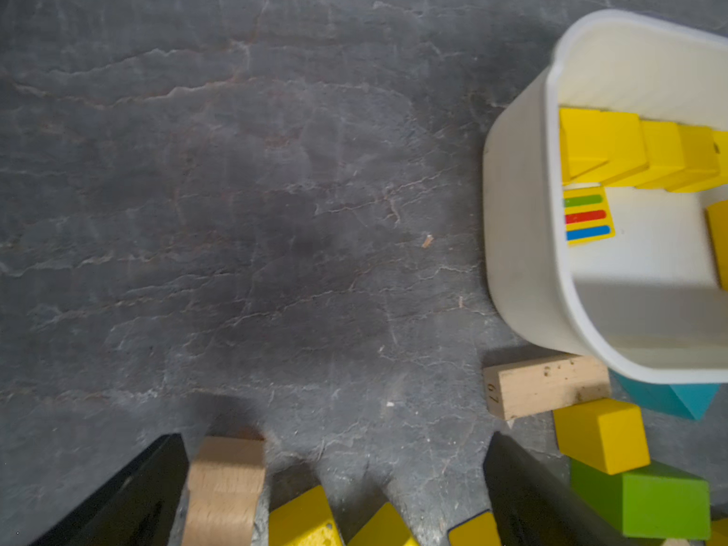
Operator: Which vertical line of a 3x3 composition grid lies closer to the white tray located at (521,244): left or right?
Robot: right
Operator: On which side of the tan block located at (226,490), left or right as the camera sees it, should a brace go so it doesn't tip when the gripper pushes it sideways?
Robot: left
